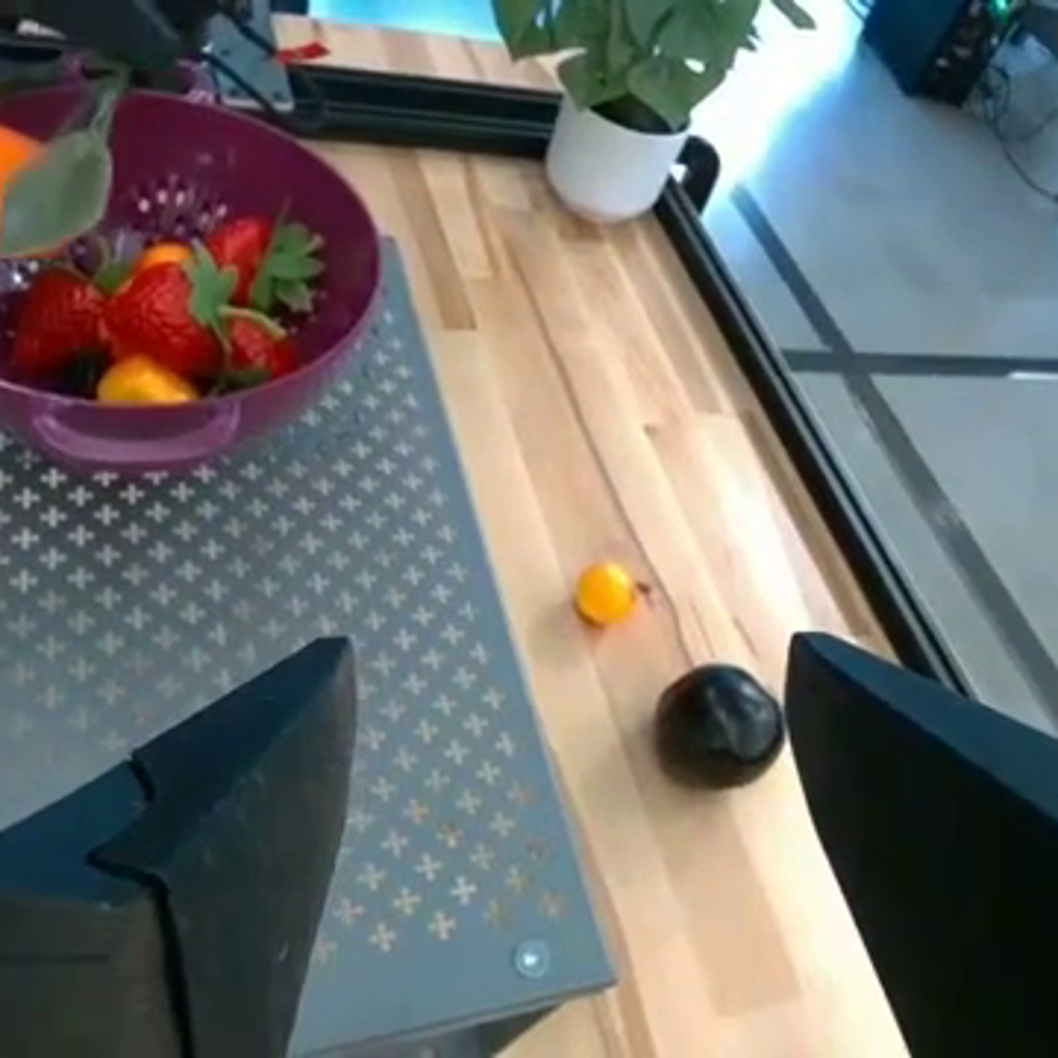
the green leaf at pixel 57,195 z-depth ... 11.3 inches
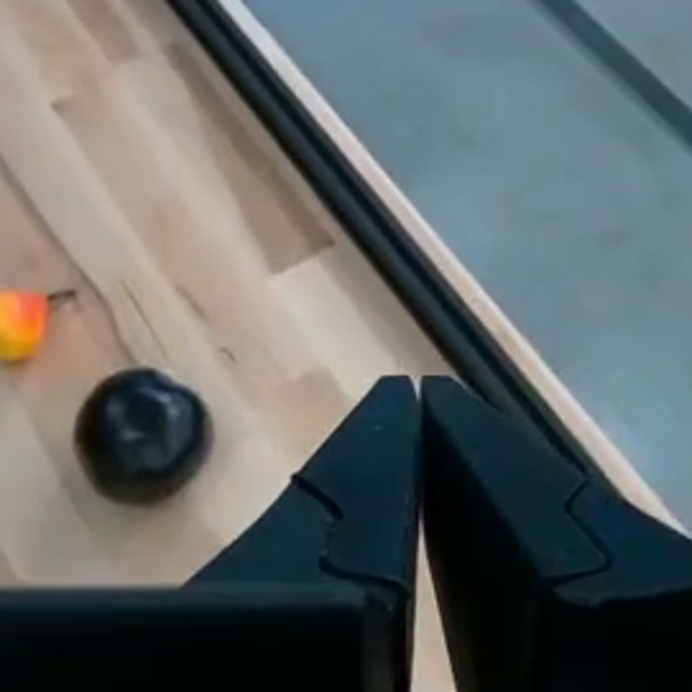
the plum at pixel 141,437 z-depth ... 13.4 inches
